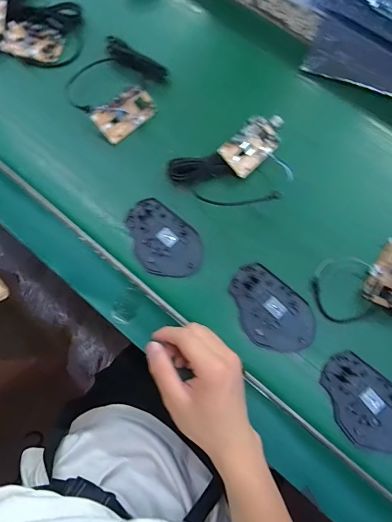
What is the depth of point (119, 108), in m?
0.47
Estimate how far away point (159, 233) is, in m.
0.43
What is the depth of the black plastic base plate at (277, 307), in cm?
40.5
